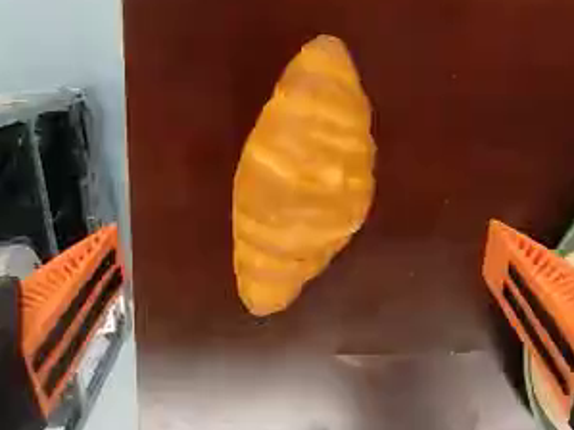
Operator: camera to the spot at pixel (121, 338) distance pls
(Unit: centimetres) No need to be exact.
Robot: 111
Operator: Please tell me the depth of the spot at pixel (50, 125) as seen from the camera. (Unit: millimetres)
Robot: 904
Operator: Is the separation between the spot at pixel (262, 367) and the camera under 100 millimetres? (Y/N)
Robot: N
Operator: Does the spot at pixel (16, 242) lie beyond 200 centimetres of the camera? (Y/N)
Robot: N
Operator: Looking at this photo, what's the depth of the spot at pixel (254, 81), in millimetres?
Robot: 232
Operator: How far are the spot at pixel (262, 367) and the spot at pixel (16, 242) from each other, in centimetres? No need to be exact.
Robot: 55
